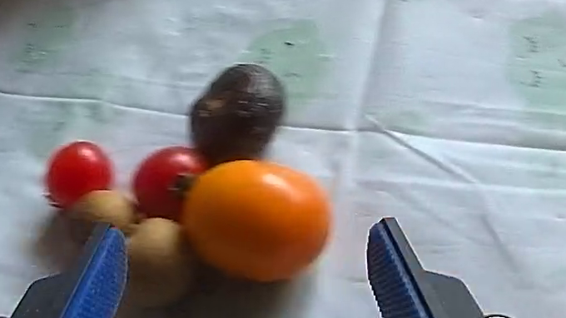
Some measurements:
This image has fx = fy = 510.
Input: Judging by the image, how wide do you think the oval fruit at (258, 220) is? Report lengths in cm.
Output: 4.3 centimeters
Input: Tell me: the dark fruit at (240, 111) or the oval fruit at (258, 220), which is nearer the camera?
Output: the oval fruit
